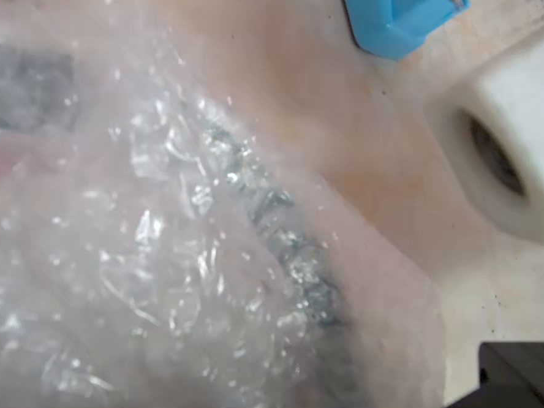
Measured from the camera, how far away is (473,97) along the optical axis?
78mm

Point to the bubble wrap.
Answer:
(95, 233)

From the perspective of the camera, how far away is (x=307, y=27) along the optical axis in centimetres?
18.7

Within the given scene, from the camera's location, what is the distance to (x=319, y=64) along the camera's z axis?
189 millimetres

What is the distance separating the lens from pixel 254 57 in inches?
6.14

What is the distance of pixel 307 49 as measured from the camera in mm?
184

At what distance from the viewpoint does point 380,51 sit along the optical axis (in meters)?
0.225

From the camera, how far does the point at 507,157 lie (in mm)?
79

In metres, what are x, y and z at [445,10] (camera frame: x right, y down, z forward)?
(0.081, -0.087, 0.213)

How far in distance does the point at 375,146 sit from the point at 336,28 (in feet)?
0.186

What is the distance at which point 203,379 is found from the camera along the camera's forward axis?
0.106m

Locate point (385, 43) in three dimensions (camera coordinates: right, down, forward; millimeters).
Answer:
(55, -76, 220)

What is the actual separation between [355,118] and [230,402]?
0.137 m
